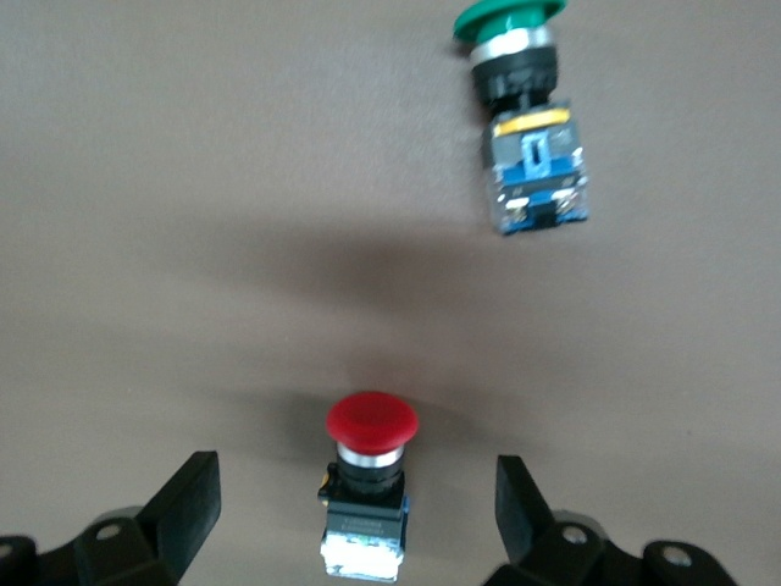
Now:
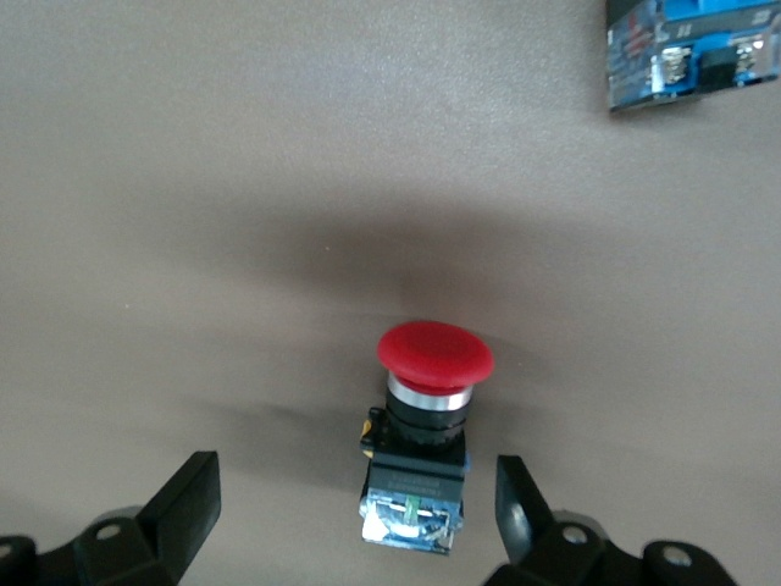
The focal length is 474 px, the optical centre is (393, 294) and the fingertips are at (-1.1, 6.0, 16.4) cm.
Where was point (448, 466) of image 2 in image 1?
[387, 510]
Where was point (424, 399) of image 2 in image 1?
[364, 459]
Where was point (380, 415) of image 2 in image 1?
[335, 469]
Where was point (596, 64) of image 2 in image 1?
[478, 194]
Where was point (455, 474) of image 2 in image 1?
[393, 516]
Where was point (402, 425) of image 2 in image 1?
[349, 480]
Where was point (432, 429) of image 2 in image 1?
[372, 482]
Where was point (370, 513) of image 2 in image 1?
[330, 551]
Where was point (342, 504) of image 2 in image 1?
[310, 543]
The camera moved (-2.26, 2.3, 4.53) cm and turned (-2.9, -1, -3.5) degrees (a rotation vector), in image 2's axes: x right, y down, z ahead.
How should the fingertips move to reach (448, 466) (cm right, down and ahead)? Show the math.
Same point in image 1: (387, 510)
Lens distortion: small
With the camera's turn undone = (387, 510) rotated by (2.9, 1, 3.5) degrees = (383, 481)
Shift in x = 383 − 448 = -65 px
Pixels from centre = 383 − 393 = -10 px
Depth = (focal length × move right − pixels from centre × move ahead) / shift = (474 × (-2.26) − (-10) × 4.53) / (-65) = (-1071.24 − (-45.3)) / (-65) = -1025.94 / (-65) = 15.8 cm
Right of the camera = (x − centre x) × depth / focal length = (448 − 393) × 15.8 / 474 = 1.8 cm
Down from the camera = (y − centre y) × depth / focal length = (466 − 294) × 15.8 / 474 = 5.7 cm
Offset = (right, down, depth) − fingertips = (1.8, 5.7, 15.8) − (-1.1, 6.0, 16.4) = (2.9, -0.3, -0.6) cm
If I closed now, would that point be between the fingertips? maybe
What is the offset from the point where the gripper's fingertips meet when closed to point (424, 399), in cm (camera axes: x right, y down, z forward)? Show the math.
Same point in image 1: (364, 459)
Lens distortion: small
With the camera's turn undone = (364, 459) rotated by (2.9, 1, 3.5) degrees = (364, 431)
Shift in x = 364 − 424 = -60 px
Pixels from centre = 364 − 393 = -29 px
Depth = (focal length × move right − pixels from centre × move ahead) / shift = (474 × (-2.26) − (-29) × 4.53) / (-60) = (-1071.24 − (-131.37)) / (-60) = -939.87 / (-60) = 15.7 cm
Right of the camera = (x − centre x) × depth / focal length = (424 − 393) × 15.7 / 474 = 1.0 cm
Down from the camera = (y − centre y) × depth / focal length = (399 − 294) × 15.7 / 474 = 3.5 cm
Offset = (right, down, depth) − fingertips = (1.0, 3.5, 15.7) − (-1.1, 6.0, 16.4) = (2.1, -2.5, -0.7) cm
If I closed now, would that point be between the fingertips? no
